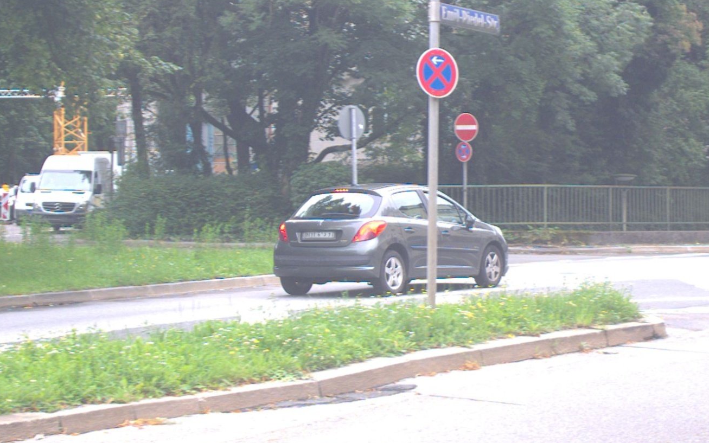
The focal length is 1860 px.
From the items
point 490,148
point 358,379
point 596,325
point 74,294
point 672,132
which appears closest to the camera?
point 358,379

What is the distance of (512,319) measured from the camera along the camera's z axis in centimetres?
1552

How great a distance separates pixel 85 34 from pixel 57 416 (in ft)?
52.2

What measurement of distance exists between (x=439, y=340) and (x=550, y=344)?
1.30 meters

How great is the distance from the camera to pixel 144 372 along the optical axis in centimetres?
1159

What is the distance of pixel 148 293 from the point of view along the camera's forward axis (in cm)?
2495

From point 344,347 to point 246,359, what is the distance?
1.12 m

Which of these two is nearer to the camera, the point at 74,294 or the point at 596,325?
the point at 596,325

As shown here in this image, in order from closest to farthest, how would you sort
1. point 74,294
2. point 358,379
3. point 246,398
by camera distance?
point 246,398 < point 358,379 < point 74,294

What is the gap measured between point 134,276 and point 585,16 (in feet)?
52.3

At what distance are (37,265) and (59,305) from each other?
13.9ft

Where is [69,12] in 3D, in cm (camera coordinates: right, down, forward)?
(-400, -292, 2605)

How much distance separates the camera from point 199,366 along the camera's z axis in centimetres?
1214

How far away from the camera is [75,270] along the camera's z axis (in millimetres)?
26368

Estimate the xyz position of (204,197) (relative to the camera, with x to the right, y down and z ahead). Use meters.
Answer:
(-3.50, -0.56, 43.24)

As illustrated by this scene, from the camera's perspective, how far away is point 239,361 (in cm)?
1247

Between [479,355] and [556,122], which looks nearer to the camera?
[479,355]

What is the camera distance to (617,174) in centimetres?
5038

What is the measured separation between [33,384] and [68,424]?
1.50 feet

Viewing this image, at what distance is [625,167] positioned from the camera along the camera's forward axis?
166 ft

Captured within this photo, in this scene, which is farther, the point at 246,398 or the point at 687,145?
the point at 687,145

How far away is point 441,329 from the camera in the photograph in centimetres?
1450

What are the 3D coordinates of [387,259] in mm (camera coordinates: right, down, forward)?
(422, 483, 23681)
